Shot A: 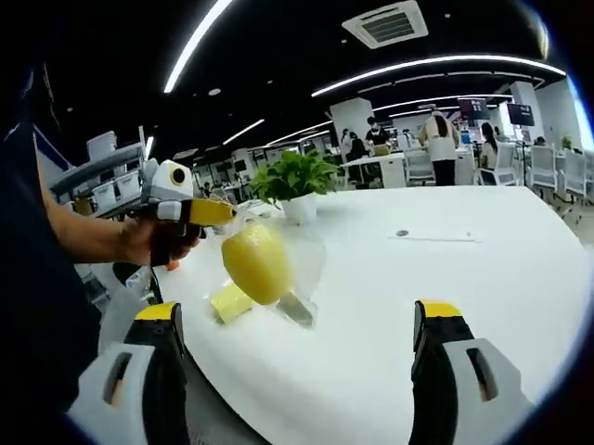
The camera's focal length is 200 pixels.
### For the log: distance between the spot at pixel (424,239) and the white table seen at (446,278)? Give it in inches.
7.1 inches.

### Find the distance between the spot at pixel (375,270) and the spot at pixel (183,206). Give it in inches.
16.0 inches.

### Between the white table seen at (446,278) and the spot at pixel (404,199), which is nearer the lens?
The white table seen at (446,278).

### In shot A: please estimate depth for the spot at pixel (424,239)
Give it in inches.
18.2 inches.

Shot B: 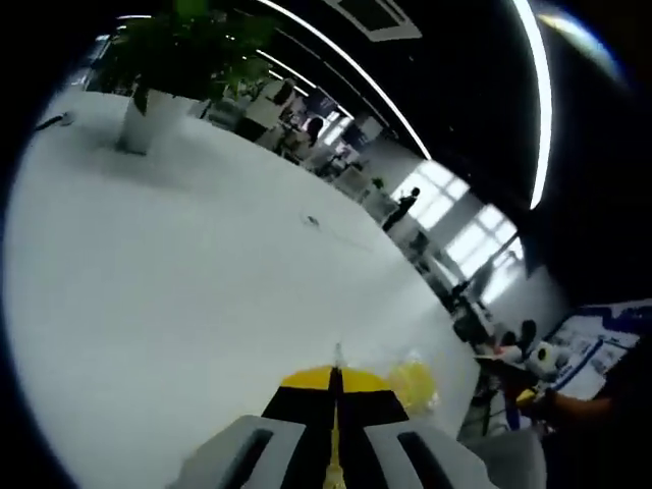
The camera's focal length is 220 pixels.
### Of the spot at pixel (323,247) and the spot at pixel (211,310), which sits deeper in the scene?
The spot at pixel (323,247).

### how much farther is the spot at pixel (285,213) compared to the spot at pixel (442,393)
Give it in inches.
4.8 inches.

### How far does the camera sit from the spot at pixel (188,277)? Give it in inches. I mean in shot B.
7.5 inches.

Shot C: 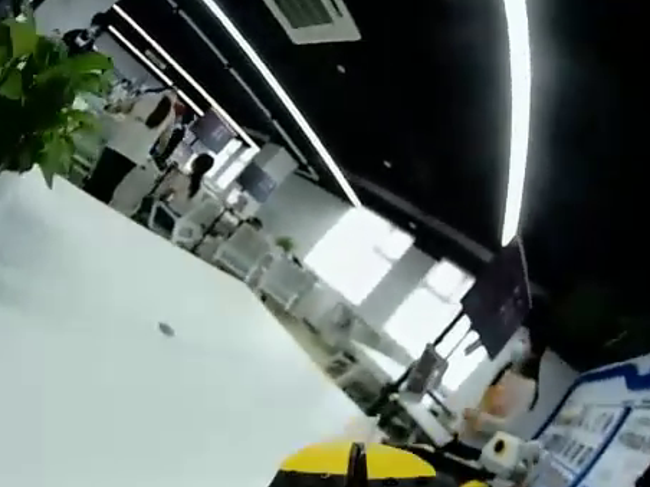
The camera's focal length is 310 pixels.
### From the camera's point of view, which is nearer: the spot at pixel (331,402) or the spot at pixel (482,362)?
The spot at pixel (331,402).

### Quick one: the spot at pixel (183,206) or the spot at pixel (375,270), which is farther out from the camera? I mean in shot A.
The spot at pixel (375,270).

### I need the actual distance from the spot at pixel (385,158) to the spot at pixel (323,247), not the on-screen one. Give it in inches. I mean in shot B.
241.2 inches.

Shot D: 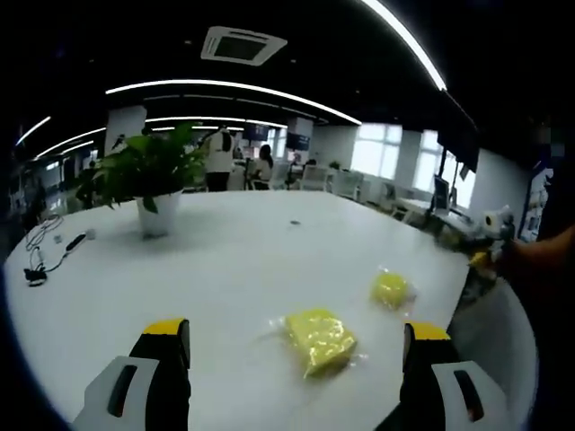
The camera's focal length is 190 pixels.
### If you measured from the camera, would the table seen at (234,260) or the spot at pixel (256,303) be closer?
The spot at pixel (256,303).

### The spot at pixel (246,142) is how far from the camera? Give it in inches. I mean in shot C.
251.5 inches.

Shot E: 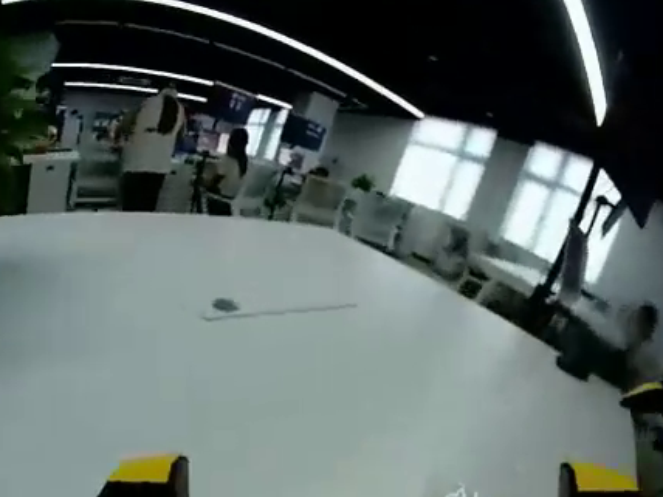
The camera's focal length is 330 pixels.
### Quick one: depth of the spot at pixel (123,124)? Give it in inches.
77.9 inches.

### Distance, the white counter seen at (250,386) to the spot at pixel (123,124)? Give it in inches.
98.9 inches.

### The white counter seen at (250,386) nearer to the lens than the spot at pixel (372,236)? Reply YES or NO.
YES.

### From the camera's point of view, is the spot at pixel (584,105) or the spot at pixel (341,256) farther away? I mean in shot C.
The spot at pixel (341,256).

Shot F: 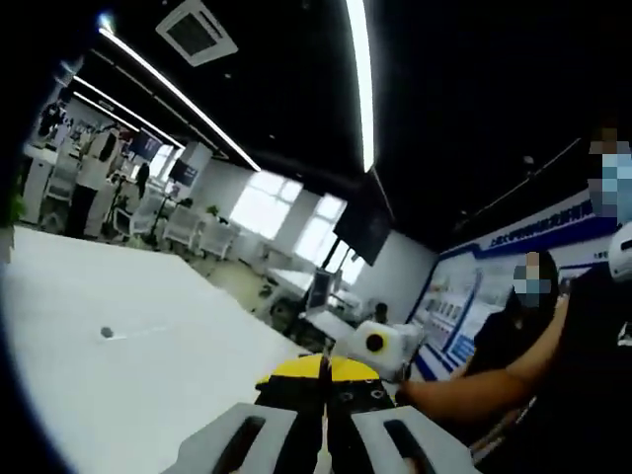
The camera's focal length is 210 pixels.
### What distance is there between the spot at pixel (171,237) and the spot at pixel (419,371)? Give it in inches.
146.1 inches.

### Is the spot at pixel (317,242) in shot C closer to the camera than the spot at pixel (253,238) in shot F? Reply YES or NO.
NO.

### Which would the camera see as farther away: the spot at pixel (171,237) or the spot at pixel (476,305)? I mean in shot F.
The spot at pixel (171,237).

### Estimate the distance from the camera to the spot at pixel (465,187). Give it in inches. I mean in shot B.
167.5 inches.

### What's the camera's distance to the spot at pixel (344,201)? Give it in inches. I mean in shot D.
49.9 inches.

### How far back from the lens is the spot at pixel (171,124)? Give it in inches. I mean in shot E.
84.3 inches.

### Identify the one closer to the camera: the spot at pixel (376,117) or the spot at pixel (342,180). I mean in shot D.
The spot at pixel (342,180).

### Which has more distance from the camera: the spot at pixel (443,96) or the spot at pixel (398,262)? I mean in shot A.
The spot at pixel (443,96).

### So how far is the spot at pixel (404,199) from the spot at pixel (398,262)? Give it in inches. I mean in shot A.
19.8 inches.

